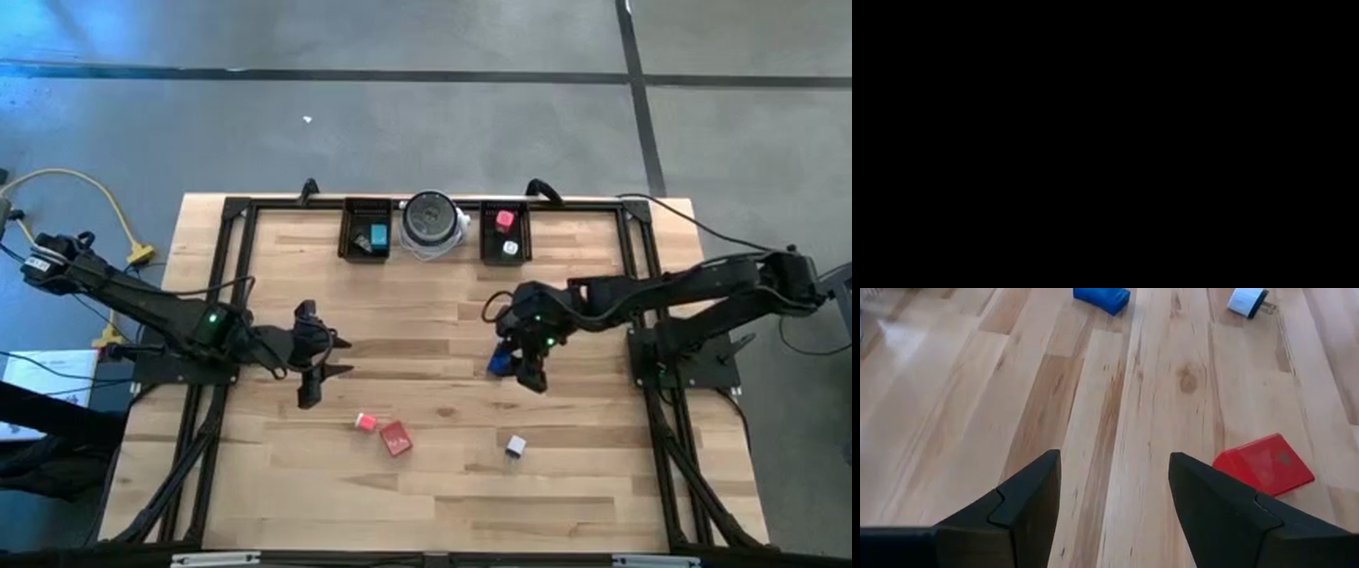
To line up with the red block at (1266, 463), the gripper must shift right.
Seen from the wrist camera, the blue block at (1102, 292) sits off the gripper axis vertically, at 0.069 m up.
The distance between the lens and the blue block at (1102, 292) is 0.363 m.
